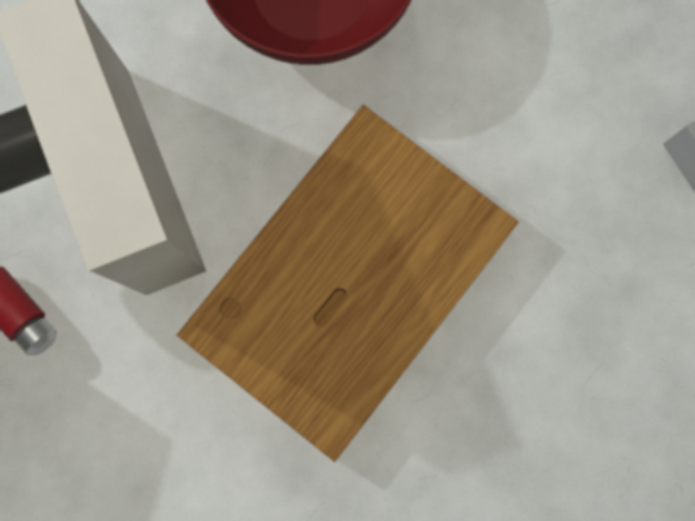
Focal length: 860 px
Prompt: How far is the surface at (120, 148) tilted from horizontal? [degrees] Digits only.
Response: 0

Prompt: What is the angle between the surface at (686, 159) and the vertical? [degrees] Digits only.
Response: 0

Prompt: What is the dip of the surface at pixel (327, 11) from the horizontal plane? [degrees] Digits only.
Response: 0

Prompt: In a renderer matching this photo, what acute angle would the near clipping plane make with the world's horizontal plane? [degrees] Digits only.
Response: 8

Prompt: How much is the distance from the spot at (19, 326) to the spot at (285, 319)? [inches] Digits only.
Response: 5

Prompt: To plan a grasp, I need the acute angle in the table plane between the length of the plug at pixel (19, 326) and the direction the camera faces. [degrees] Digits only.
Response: 43

